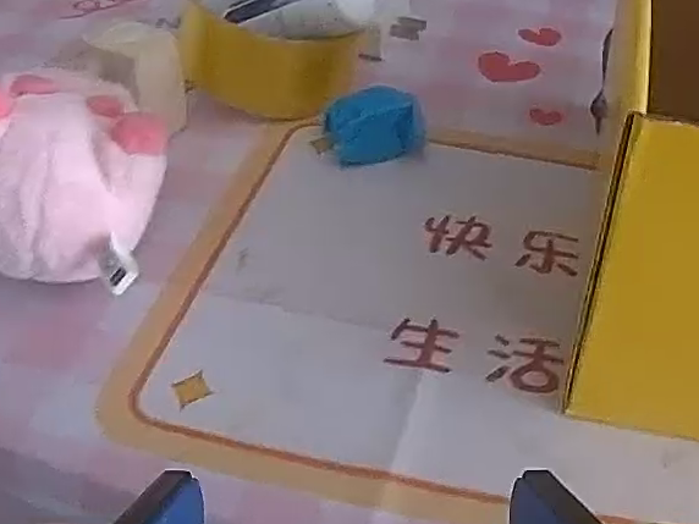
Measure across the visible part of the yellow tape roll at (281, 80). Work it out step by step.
Real size ≈ 8.4 cm
Edge pixels: (184, 17), (358, 55)
Size in pixels = √((358 - 184)² + (55 - 17)²) = 178 px
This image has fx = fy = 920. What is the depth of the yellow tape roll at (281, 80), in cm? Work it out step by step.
Distance from the camera = focal length · real size / size in pixels = 920 · 8.4 / 178 = 43.4 cm
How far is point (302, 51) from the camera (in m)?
0.41
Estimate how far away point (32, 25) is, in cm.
52.6
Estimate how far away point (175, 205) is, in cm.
38.6
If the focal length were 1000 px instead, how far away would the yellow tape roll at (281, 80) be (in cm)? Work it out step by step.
Distance from the camera = focal length · real size / size in pixels = 1000 · 8.4 / 178 = 47.2 cm
